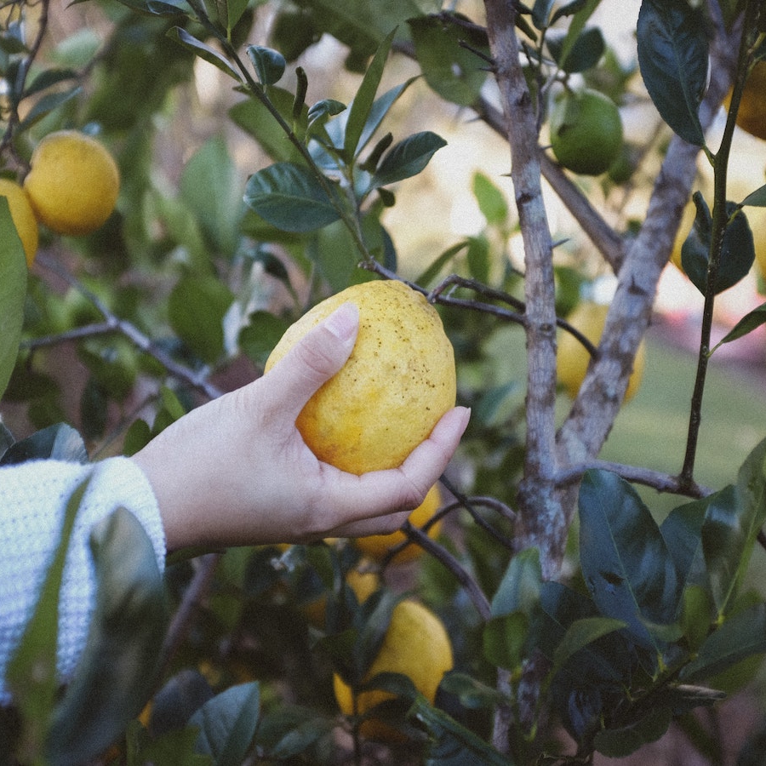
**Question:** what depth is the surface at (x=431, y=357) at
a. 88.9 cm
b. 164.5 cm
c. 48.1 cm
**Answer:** c

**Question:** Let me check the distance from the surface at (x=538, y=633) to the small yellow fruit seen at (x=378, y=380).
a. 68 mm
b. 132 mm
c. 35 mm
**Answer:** b

